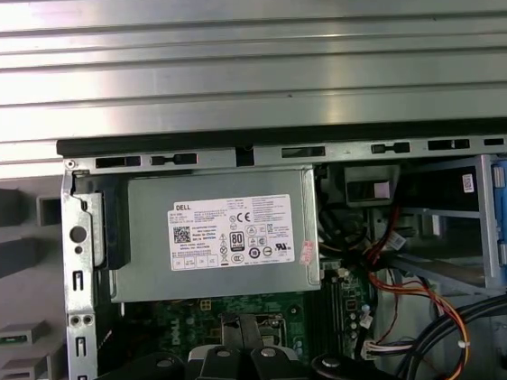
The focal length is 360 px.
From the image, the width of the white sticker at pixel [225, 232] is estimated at four centimetres.
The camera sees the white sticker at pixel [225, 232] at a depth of twenty-two centimetres.
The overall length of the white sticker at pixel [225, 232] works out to eight centimetres.
